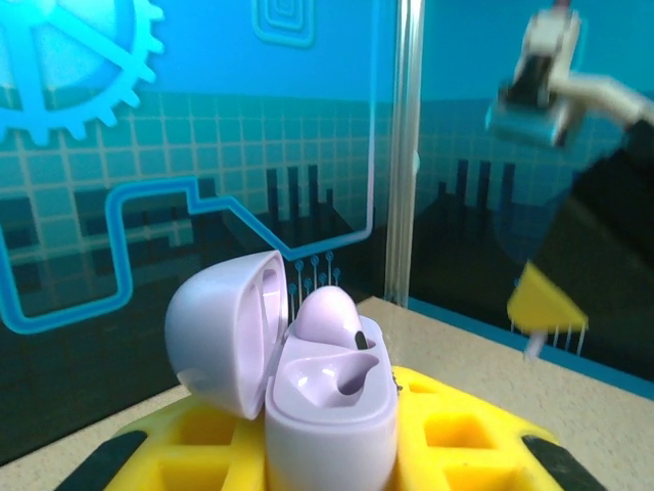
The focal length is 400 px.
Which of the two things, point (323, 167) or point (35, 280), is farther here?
point (323, 167)

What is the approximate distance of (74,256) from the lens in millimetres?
453

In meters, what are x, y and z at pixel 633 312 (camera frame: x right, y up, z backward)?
(0.126, -0.028, -0.162)

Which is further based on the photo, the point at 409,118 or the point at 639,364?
the point at 409,118

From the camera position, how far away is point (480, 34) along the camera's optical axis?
0.67m

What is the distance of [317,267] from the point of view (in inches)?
28.78

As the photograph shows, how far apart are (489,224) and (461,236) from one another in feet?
0.21

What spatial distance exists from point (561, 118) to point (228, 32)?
0.48 m

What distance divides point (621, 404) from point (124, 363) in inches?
26.17

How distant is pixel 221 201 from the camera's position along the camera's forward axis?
570 mm

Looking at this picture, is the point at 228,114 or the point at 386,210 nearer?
the point at 228,114

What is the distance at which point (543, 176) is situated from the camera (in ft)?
2.11

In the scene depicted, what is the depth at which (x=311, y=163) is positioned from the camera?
0.67m

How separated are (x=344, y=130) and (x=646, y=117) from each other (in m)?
0.59

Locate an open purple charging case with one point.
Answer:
[329, 398]

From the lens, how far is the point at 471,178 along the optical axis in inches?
28.77

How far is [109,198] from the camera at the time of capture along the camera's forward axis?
468 millimetres

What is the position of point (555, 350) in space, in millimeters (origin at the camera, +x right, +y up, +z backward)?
(389, -179, -672)
